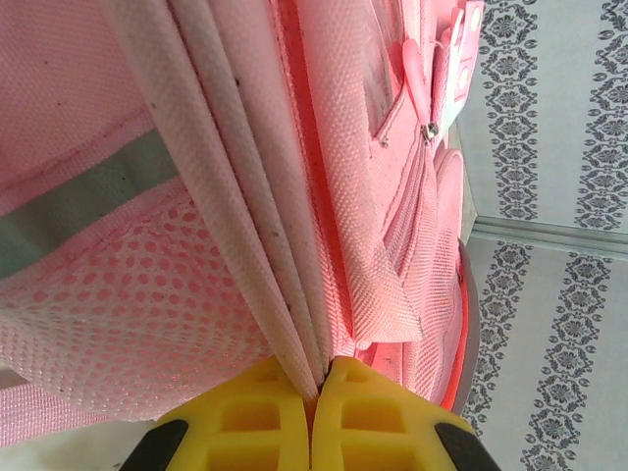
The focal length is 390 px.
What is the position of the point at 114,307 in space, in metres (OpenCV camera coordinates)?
(-0.045, 0.016, 0.089)

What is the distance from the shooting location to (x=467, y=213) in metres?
0.755

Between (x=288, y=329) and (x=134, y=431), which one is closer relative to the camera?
(x=288, y=329)

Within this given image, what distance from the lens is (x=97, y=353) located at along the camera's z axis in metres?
0.091

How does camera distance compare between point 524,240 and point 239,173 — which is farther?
point 524,240

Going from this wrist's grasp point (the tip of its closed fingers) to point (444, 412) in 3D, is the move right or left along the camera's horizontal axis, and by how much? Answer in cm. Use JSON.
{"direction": "right", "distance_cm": 2.3}

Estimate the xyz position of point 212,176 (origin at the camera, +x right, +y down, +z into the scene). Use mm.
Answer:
(-16, -11, 66)

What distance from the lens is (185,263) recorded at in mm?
92

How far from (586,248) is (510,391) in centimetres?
31.6

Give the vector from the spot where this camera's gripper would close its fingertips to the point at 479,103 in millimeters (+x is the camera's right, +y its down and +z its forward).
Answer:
(268, -245, 505)

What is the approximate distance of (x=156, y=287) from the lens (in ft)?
0.299

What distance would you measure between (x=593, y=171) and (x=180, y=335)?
0.731m

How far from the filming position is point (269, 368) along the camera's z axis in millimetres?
84

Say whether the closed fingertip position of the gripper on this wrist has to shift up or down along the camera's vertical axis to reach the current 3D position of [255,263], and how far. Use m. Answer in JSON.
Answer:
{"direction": "up", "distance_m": 0.030}

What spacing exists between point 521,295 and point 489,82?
16.79 inches

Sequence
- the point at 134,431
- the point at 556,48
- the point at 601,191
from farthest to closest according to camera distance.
the point at 601,191, the point at 556,48, the point at 134,431

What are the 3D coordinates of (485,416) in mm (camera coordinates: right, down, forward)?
(317, 317, 682)

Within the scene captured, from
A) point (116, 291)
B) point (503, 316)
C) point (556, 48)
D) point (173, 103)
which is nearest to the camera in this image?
point (173, 103)

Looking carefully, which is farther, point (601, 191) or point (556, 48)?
point (601, 191)

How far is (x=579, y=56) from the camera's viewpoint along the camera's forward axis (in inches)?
18.75

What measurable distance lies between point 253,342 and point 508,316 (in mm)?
784

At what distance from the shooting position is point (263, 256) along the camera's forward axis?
0.237 ft

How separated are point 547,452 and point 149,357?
747 mm

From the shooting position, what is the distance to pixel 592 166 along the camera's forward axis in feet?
2.002

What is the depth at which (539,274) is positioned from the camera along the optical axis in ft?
2.514

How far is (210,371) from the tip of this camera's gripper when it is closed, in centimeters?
2.6

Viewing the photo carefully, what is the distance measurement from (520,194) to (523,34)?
0.340 metres
